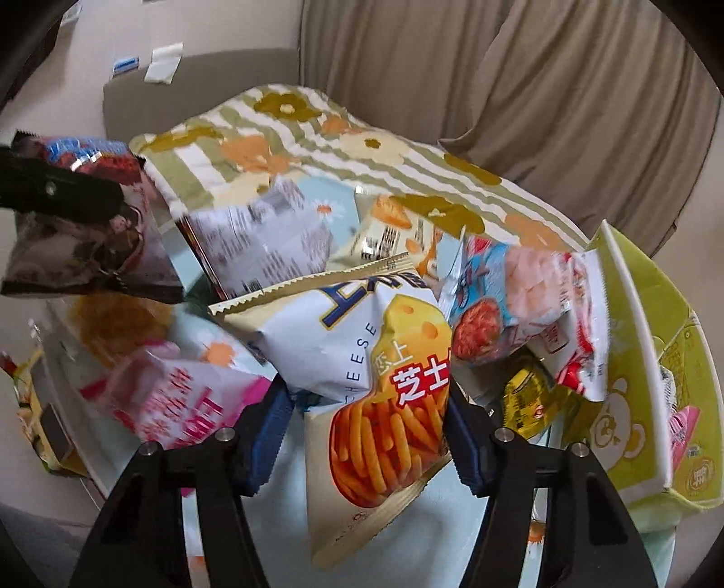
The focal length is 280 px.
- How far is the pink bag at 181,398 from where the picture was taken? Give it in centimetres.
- About 12.4cm.
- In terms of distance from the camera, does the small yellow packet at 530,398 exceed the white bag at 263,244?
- No.
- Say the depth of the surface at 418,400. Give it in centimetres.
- The camera is 7.8cm from the surface at 418,400.
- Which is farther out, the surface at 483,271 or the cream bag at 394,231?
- The farther one is the cream bag at 394,231.
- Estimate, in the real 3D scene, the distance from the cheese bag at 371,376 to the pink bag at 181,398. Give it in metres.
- Straight line: 0.113m.
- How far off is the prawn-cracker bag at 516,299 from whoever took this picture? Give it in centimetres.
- 12.8cm from the camera.
